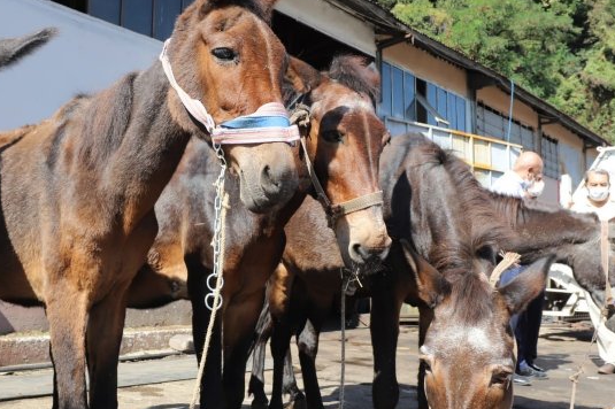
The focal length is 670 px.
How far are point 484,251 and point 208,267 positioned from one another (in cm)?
171

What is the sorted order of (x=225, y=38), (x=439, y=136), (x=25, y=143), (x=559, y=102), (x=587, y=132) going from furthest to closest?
1. (x=559, y=102)
2. (x=587, y=132)
3. (x=439, y=136)
4. (x=25, y=143)
5. (x=225, y=38)

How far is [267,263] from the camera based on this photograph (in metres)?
4.12

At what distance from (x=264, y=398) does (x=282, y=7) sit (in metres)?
9.80

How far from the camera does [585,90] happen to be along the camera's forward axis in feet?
129

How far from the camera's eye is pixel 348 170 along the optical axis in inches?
146

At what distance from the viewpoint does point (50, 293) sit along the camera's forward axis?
10.2 feet

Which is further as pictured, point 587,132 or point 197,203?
point 587,132

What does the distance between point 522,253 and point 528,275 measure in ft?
4.94

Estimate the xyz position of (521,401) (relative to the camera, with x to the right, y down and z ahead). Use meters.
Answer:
(2.16, 2.00, 7.00)

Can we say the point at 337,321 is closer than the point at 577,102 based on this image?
Yes

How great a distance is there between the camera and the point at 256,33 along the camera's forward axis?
2974 millimetres

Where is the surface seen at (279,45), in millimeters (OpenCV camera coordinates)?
(-128, -732, 3058)

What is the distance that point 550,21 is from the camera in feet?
118

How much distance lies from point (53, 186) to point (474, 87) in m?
20.7

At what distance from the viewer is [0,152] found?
4.08 m

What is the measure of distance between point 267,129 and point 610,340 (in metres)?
8.16

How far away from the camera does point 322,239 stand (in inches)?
205

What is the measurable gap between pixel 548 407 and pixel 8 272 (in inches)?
210

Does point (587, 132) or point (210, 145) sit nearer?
point (210, 145)

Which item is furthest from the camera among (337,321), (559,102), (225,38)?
(559,102)

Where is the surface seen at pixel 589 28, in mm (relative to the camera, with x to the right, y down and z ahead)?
(17487, -11011, 42731)

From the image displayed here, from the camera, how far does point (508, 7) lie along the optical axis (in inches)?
1414
